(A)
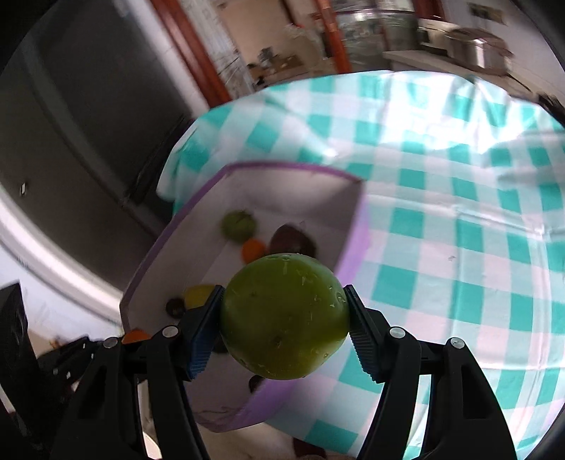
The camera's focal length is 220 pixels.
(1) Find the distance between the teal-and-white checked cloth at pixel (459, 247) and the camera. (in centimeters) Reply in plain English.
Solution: The distance between the camera and the teal-and-white checked cloth at pixel (459, 247) comes out to 25.1cm.
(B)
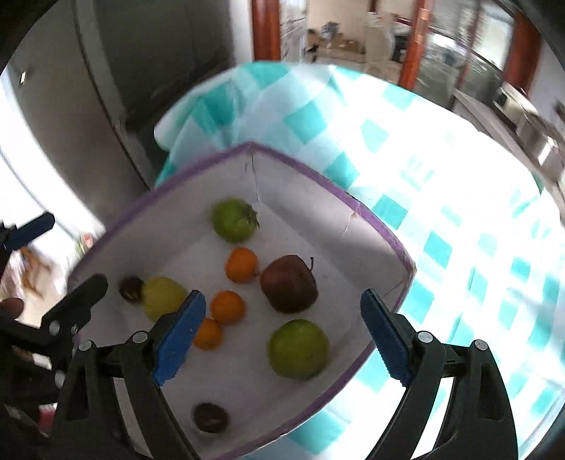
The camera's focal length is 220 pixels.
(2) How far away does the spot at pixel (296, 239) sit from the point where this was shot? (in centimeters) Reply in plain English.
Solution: The range from the camera to the spot at pixel (296, 239) is 32.1cm.
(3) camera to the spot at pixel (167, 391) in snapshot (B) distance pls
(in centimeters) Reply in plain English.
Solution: The photo places the spot at pixel (167, 391) in snapshot (B) at a depth of 20.5cm.
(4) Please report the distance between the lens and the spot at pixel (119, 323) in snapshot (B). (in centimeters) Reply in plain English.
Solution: The estimated depth of the spot at pixel (119, 323) in snapshot (B) from the camera is 23.3cm.
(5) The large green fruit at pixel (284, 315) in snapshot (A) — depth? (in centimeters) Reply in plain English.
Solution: Seen from the camera, the large green fruit at pixel (284, 315) in snapshot (A) lies at a depth of 8.1cm.
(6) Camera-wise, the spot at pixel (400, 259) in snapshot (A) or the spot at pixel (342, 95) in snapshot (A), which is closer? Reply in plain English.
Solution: The nearer to the camera, of the spot at pixel (400, 259) in snapshot (A) and the spot at pixel (342, 95) in snapshot (A), is the spot at pixel (400, 259) in snapshot (A).
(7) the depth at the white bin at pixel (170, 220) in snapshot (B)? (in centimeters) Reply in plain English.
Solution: Relative to the camera, the white bin at pixel (170, 220) in snapshot (B) sits at a depth of 27.0cm.
